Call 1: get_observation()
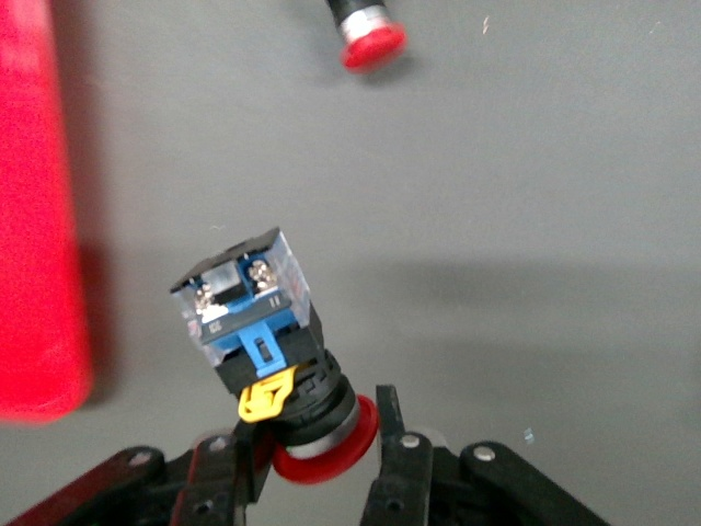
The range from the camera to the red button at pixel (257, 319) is 11 cm.
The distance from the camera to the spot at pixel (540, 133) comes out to 27 cm.
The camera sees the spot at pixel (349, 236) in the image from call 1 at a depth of 29 cm.
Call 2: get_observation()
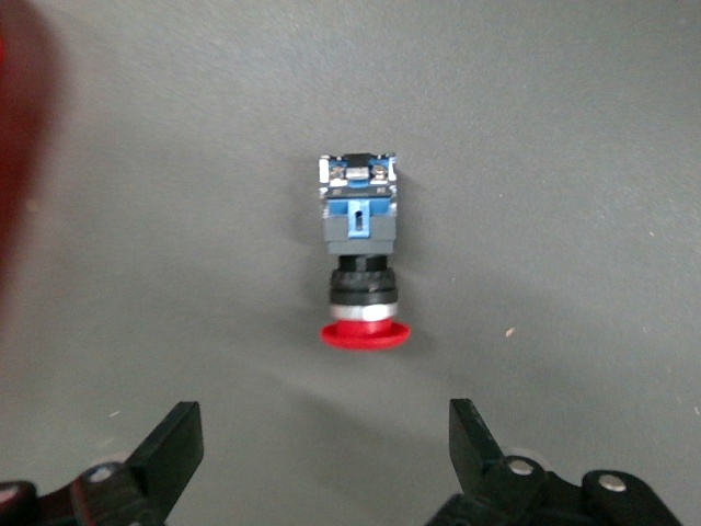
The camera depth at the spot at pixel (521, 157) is 19 cm.
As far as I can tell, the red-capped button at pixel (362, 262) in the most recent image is 17 cm from the camera.
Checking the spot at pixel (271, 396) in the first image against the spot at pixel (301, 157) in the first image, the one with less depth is the spot at pixel (271, 396) in the first image.
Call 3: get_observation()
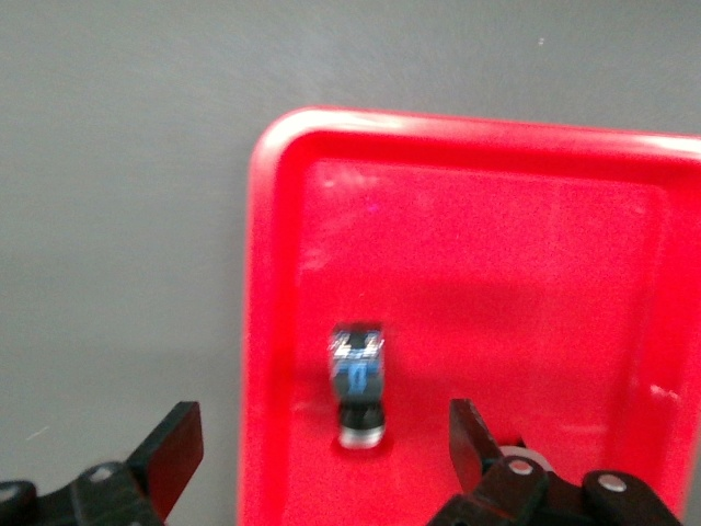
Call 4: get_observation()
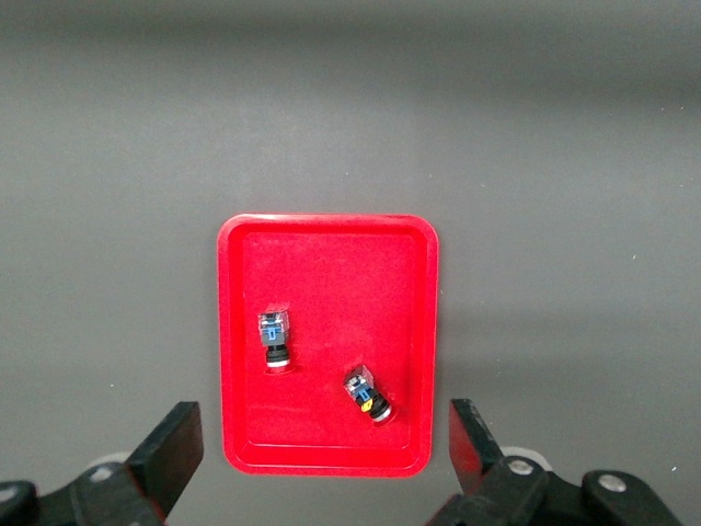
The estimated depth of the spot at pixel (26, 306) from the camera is 55 cm.
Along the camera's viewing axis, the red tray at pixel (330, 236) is 53 cm out.
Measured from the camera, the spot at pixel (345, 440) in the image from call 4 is 56 cm away.
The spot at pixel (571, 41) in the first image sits 26 cm from the camera.
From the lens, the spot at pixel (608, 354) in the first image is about 31 cm away.
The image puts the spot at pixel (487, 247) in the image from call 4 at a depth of 53 cm.
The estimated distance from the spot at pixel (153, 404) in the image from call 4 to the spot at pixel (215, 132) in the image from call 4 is 37 cm.
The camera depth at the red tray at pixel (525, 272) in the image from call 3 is 25 cm.
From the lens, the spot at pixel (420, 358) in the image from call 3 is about 27 cm away.
